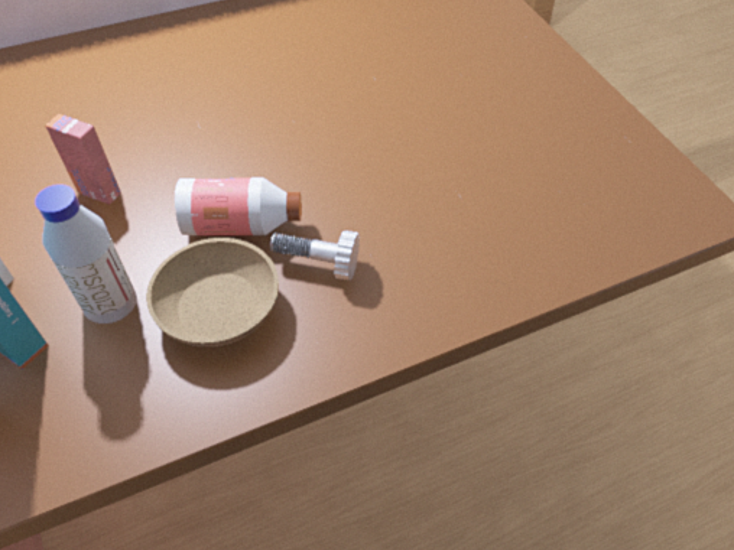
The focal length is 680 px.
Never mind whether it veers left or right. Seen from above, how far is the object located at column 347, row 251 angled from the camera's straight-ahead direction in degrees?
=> around 76°
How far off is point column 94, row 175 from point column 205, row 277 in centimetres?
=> around 16.6 cm
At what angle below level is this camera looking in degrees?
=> around 52°
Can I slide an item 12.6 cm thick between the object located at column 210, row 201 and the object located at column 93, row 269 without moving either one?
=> nope
